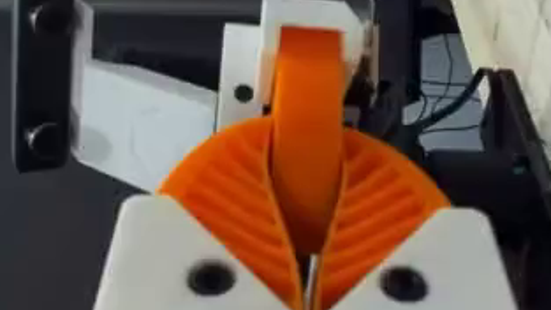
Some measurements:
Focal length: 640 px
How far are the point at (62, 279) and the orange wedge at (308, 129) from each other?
~231.3 cm
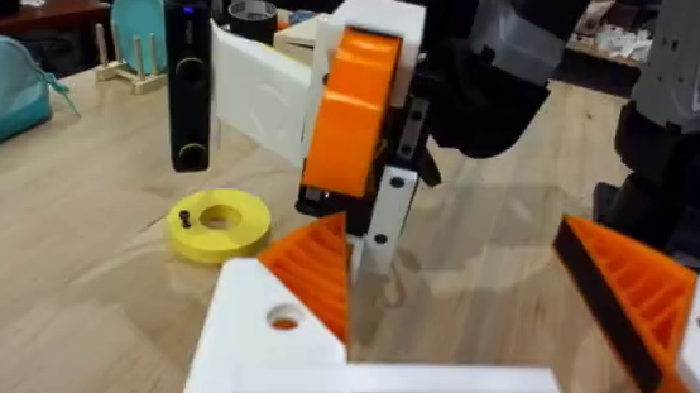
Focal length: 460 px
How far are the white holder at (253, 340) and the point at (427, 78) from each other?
~16.5 cm
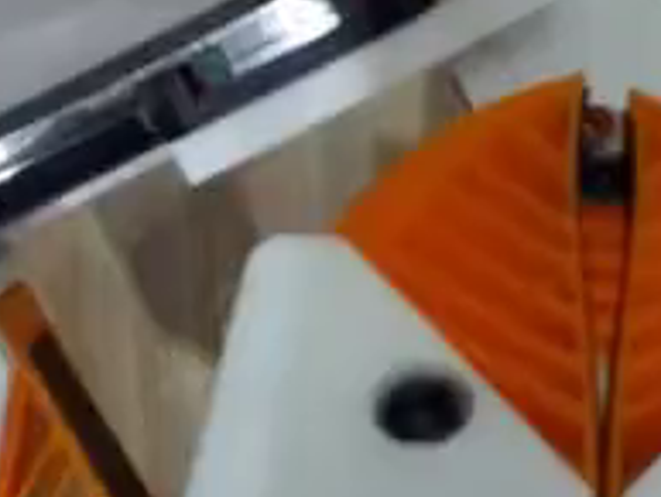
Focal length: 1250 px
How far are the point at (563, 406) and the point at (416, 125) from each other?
~27.0 cm
